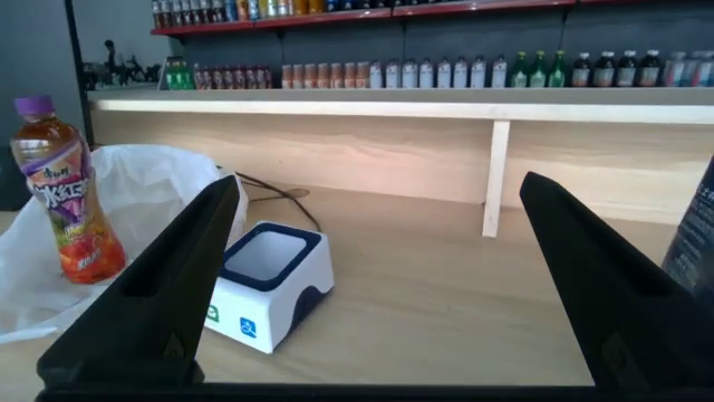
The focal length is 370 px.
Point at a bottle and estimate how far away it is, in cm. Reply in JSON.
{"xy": [61, 191], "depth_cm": 41.2}
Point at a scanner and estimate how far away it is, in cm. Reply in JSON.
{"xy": [268, 285], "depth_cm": 32.9}
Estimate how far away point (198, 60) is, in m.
2.37
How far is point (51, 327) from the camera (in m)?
0.34
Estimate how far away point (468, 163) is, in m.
0.58
